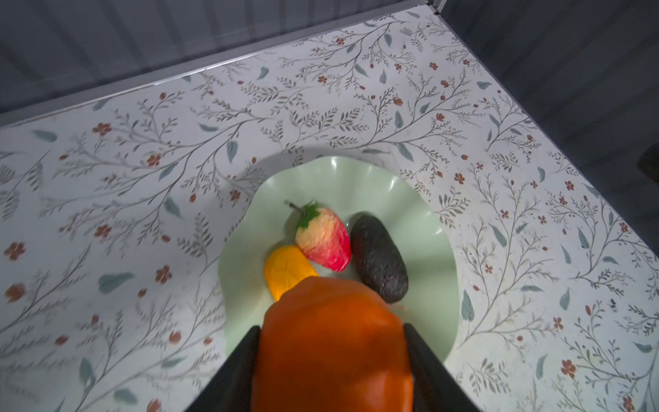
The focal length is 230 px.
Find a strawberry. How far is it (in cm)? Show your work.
Position in the image: (323, 238)
Edge pixels: (298, 223), (350, 250)
Size in the image = sqrt((350 - 298)**2 + (250 - 223)**2) = 59 px
Physical size ~ 6.5 cm
Distance = focal length * physical size / size in the image = 230 * 6.5 / 59 = 25.3 cm
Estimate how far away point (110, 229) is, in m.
0.252
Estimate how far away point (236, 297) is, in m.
0.200
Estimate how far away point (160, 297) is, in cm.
23.8
